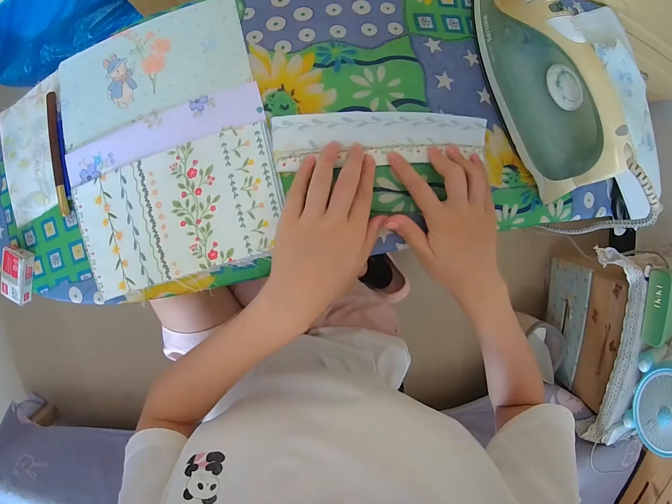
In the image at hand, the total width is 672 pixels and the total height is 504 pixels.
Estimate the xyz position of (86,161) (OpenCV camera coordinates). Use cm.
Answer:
(-24.3, -9.7, 26.3)

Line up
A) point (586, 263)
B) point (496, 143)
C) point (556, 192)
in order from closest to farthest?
point (556, 192)
point (496, 143)
point (586, 263)

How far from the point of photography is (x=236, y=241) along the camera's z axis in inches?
11.78

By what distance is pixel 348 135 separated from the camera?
0.298 m

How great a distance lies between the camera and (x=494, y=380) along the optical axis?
349mm

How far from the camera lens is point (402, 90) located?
11.65 inches

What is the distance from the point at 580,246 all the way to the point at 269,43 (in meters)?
0.833

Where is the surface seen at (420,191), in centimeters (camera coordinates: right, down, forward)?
(7.6, -5.5, 29.7)

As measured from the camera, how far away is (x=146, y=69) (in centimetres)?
26.1

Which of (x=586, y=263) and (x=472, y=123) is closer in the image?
(x=472, y=123)

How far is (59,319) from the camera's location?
0.736 metres

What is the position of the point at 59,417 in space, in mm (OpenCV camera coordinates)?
(-985, 564, 811)

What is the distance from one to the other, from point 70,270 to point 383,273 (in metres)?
0.565

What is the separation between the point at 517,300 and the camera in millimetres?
1010

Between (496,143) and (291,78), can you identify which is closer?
(291,78)

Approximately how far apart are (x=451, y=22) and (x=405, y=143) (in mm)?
154

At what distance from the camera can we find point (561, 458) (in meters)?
0.208

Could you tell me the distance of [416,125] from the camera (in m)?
0.300

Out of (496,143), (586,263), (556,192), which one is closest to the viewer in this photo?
(556,192)

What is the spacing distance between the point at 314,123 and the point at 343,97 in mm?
38

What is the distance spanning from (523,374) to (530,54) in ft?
1.104

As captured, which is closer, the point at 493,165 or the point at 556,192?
the point at 556,192

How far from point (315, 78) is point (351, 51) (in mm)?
46
